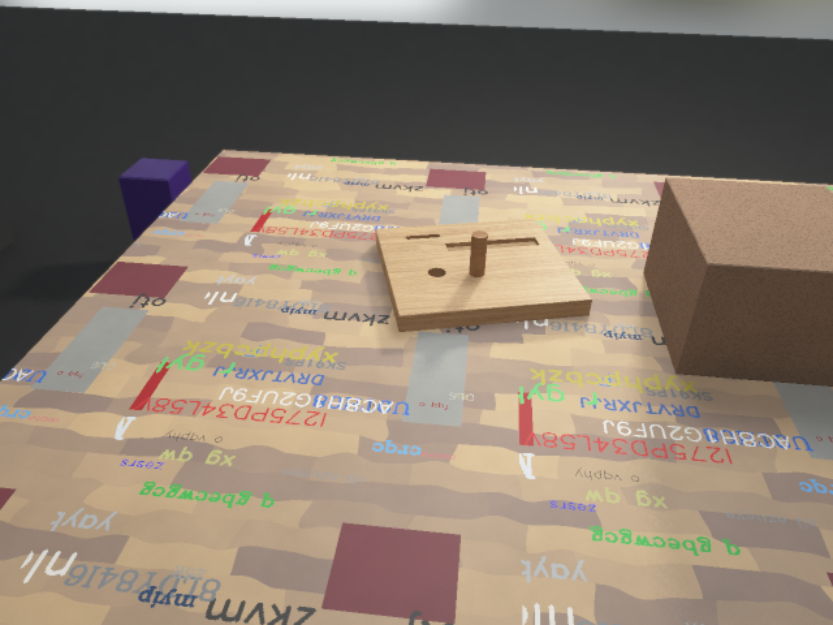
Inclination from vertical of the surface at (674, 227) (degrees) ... 0
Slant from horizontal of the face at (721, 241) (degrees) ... 0
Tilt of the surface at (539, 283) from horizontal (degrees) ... 0
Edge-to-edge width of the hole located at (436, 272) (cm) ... 1.5
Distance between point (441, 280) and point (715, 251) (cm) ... 19.9
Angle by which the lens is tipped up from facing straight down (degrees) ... 56
